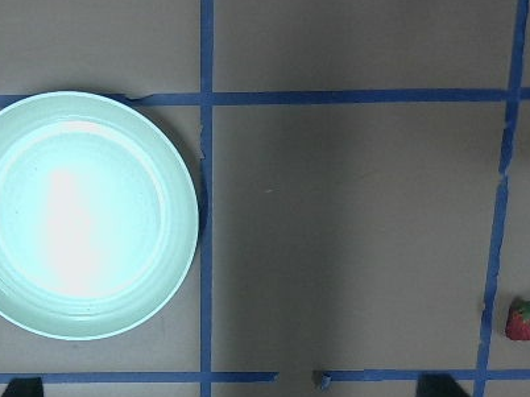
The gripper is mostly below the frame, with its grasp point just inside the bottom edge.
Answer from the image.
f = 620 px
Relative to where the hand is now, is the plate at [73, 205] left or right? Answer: left
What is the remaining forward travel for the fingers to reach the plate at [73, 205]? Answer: 33.9 centimetres
